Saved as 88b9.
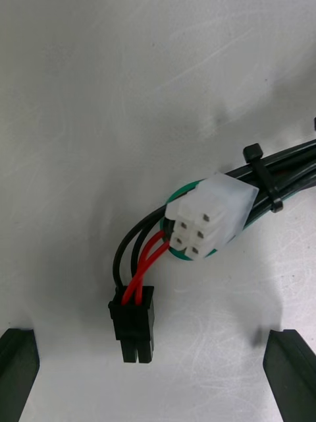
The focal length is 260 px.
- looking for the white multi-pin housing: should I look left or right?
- right
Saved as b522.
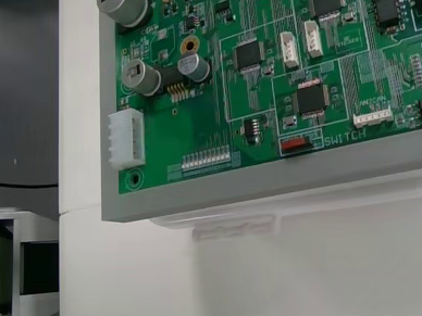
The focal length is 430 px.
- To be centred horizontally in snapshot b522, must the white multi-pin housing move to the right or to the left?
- right
